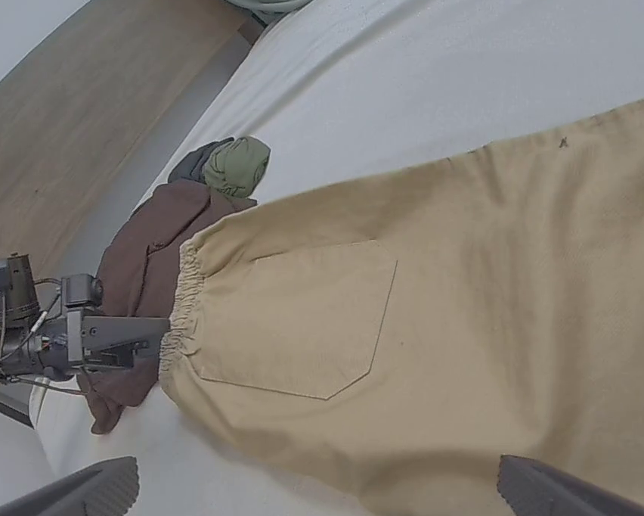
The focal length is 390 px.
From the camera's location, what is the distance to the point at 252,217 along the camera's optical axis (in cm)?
33.6

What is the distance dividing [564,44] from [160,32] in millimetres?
1155

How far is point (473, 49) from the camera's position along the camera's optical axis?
0.368 metres

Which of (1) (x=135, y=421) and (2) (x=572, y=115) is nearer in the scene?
(2) (x=572, y=115)

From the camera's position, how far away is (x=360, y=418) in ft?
0.658

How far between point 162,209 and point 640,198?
0.582 m

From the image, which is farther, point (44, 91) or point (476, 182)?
point (44, 91)

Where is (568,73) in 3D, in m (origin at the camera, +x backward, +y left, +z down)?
(-0.262, -0.194, -0.146)

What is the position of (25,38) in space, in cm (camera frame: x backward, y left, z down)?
(-81.4, 79.8, -59.6)

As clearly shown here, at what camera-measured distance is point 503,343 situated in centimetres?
19.2

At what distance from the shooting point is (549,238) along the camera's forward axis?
0.195m

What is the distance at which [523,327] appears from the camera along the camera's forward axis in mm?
187

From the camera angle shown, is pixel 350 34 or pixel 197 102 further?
pixel 197 102

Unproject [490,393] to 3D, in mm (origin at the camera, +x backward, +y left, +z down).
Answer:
(-181, -85, 67)

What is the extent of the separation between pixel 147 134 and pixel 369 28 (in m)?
0.703

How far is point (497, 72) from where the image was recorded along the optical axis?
1.052ft

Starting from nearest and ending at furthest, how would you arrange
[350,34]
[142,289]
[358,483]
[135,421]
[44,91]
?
1. [358,483]
2. [135,421]
3. [142,289]
4. [350,34]
5. [44,91]

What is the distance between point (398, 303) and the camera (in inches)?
9.90

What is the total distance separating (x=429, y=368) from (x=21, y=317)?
35.3cm

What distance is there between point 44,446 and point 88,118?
2.588ft

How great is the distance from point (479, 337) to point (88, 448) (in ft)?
1.609

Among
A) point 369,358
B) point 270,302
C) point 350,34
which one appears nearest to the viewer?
point 369,358

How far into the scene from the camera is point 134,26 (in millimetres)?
994
